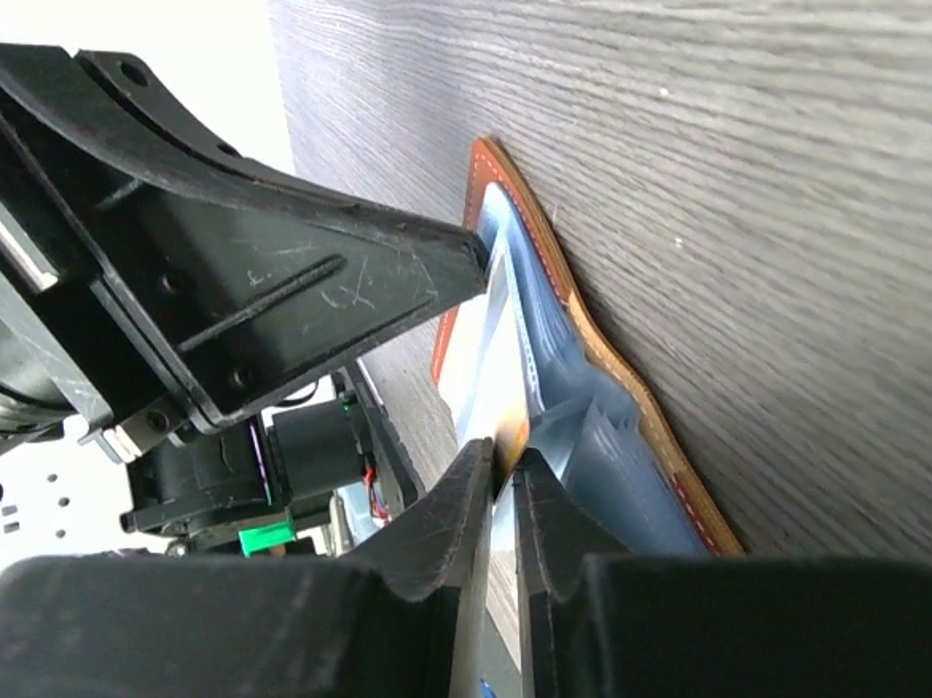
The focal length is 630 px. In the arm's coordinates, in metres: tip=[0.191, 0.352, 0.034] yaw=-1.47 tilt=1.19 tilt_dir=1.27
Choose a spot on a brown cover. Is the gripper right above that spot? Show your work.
Brown cover: pixel (489, 163)
Going straight down, the gripper lands at: (572, 439)
Offset right in the image ≈ -0.039 m
Offset up in the image ≈ 0.061 m
Image right, in the arm's axes = (cos(yaw), sin(yaw)) = (cos(-1.47), sin(-1.47)) = (0.101, -0.995)
Image up, in the arm's axes = (-sin(yaw), cos(yaw)) = (0.995, 0.101)
Move = offset right × image right + offset up × image up = -0.039 × (0.101, -0.995) + 0.061 × (0.995, 0.101) = (0.057, 0.045) m
Target = tip + move = (0.191, 0.352) + (0.057, 0.045) = (0.248, 0.397) m
Length of the move = √(0.057² + 0.045²) = 0.073 m
Lined up (within 0.02 m)? 0.073 ≥ 0.02, so no
